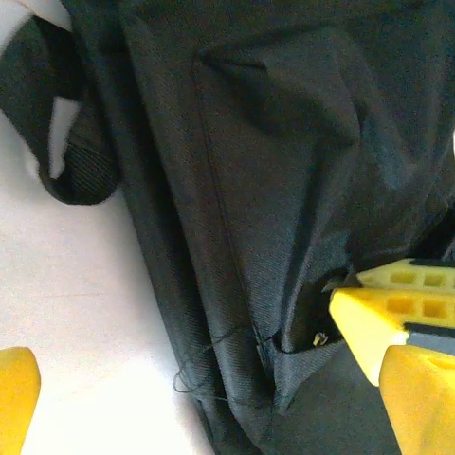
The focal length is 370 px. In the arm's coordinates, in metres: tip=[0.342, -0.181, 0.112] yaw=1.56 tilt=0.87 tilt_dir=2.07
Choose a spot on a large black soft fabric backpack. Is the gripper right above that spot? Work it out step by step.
Large black soft fabric backpack: pixel (272, 135)
Spot straight below the gripper: (51, 300)
Gap right in the image ≈ 0.073 m
Gap up in the image ≈ 0.070 m
Image right, in the arm's axes = (cos(yaw), sin(yaw)) = (cos(1.56), sin(1.56)) = (0.011, 1.000)
Image up, in the arm's axes = (-sin(yaw), cos(yaw)) = (-1.000, 0.011)
Move = gap right · image right + gap up · image up = 0.073 · (0.011, 1.000) + 0.070 · (-1.000, 0.011) = (-0.069, 0.074) m
Goal = tip + move = (0.342, -0.181) + (-0.069, 0.074) = (0.273, -0.107) m
Distance to move = √((-0.069)² + 0.074²) = 0.101 m
Lined up (within 0.02 m)? 0.101 ≥ 0.02, so no
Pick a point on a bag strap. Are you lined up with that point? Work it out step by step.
Bag strap: pixel (38, 68)
Spot straight below the gripper: (51, 300)
Gap right in the image ≈ -0.013 m
Gap up in the image ≈ 0.087 m
Image right, in the arm's axes = (cos(yaw), sin(yaw)) = (cos(1.56), sin(1.56)) = (0.011, 1.000)
Image up, in the arm's axes = (-sin(yaw), cos(yaw)) = (-1.000, 0.011)
Move = gap right · image right + gap up · image up = -0.013 · (0.011, 1.000) + 0.087 · (-1.000, 0.011) = (-0.087, -0.012) m
Goal = tip + move = (0.342, -0.181) + (-0.087, -0.012) = (0.255, -0.193) m
Distance to move = √((-0.087)² + (-0.012)²) = 0.088 m
Lined up (within 0.02 m)? 0.088 ≥ 0.02, so no
